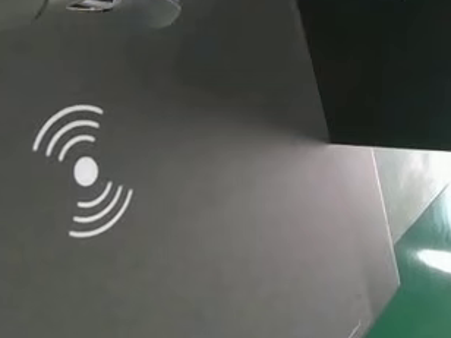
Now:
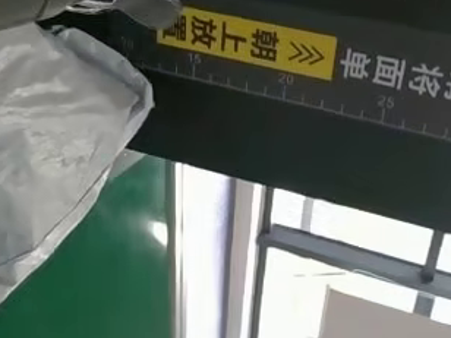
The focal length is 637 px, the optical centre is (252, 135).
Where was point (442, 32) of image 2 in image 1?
out of view
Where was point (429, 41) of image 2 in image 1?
out of view
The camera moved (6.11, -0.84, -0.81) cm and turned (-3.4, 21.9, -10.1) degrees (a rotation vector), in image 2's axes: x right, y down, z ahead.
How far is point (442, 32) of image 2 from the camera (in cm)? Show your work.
Match in image 1: out of view, so can't triangulate
Depth ≈ 26.1 cm
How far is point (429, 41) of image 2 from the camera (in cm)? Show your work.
Match in image 1: out of view, so can't triangulate
Depth ≈ 26.4 cm
